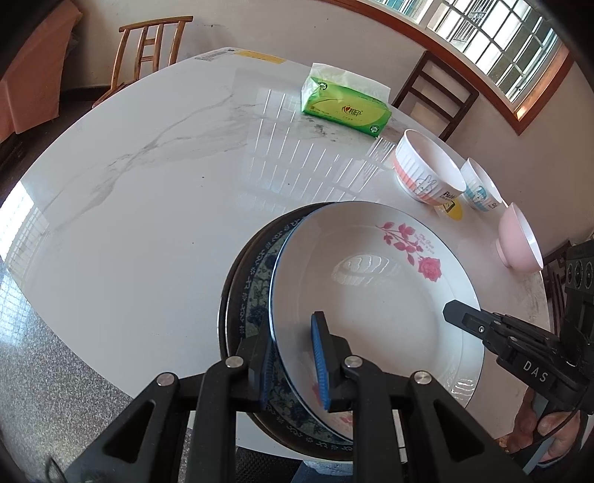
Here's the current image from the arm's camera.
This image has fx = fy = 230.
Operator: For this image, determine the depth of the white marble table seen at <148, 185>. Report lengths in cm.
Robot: 17.3 centimetres
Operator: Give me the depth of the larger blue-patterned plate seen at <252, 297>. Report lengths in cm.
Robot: 13.7 centimetres
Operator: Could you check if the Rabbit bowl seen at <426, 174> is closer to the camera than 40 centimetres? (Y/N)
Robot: Y
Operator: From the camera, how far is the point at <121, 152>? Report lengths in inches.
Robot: 7.1 inches
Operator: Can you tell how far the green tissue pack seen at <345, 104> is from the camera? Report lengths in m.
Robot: 0.270 metres
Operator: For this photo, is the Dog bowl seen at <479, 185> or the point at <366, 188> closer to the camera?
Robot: The point at <366, 188>
